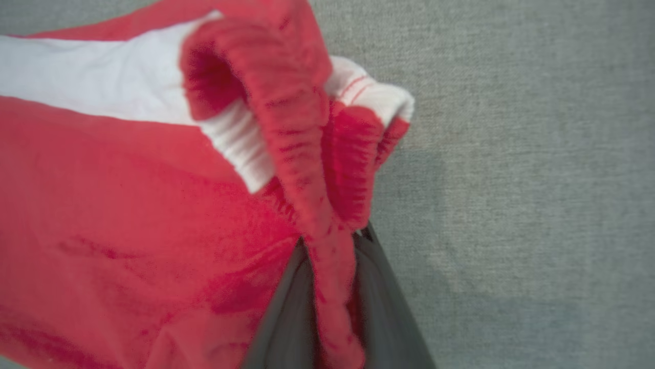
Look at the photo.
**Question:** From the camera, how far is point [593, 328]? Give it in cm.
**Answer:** That's 9.9 cm.

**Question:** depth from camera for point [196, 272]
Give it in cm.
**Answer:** Estimated at 11.7 cm.

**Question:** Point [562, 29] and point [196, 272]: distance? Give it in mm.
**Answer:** Looks like 190 mm.

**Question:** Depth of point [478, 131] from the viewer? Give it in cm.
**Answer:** I'd say 10.2 cm.

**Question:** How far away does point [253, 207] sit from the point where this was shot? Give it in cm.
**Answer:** Its depth is about 11.0 cm.

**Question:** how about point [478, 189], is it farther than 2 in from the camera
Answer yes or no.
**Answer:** yes

